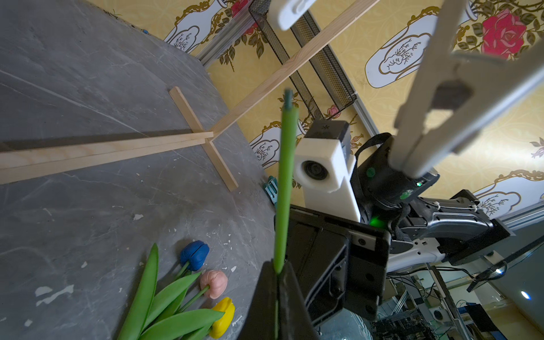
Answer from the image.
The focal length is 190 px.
How far past the fingertips, in the pointing direction, is the green flower stem at (199, 294)?
A) 10 cm
B) 22 cm
C) 5 cm
D) 48 cm
A) 10 cm
pointing at the pink tulip at (214, 279): required horizontal and vertical move
A) right 9 cm, then down 18 cm
B) right 9 cm, then up 18 cm
C) left 9 cm, then down 18 cm
D) left 9 cm, then up 18 cm
C) left 9 cm, then down 18 cm
Is the tool tip left of the green flower stem at (199, 294)?
A) No
B) Yes
A) No
Is the pink tulip at (214, 279) still farther away than 20 cm along the line the tool tip is pointing?
A) No
B) Yes
A) No
